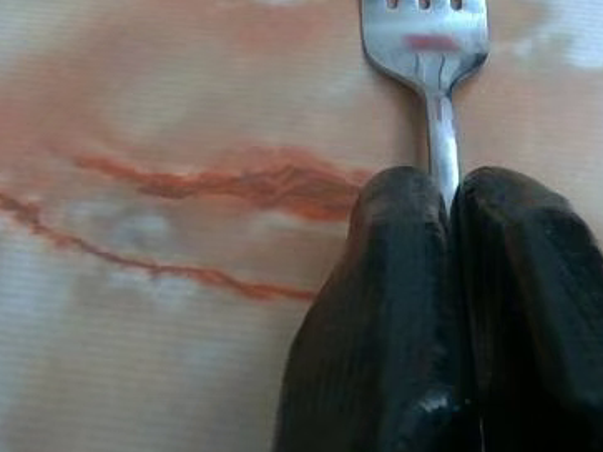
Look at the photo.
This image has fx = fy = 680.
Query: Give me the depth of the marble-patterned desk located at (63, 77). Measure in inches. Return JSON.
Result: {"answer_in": 4.9}
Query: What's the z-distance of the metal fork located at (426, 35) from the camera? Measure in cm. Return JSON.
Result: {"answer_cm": 12.8}
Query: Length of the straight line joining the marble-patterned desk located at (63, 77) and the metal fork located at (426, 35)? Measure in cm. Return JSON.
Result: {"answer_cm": 6.8}
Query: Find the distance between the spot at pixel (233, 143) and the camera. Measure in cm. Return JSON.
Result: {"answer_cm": 11.5}
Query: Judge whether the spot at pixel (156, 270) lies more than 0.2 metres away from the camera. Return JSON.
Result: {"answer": false}
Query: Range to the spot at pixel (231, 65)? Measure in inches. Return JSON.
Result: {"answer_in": 4.8}
